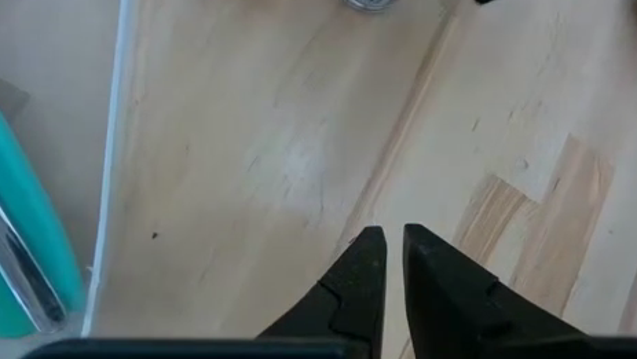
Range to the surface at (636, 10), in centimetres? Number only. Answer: 27.1
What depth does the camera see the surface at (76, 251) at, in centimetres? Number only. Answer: 18.4
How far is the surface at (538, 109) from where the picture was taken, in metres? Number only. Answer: 0.248
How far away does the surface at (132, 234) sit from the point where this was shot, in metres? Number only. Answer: 0.190
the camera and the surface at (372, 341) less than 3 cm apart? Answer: no
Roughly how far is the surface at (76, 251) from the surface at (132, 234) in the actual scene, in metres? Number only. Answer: 0.021
